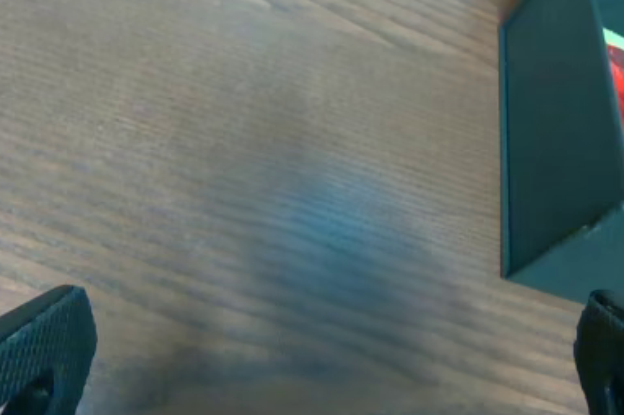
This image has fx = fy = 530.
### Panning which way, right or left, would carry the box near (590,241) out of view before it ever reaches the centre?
left

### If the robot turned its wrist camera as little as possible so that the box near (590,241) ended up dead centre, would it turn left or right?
right

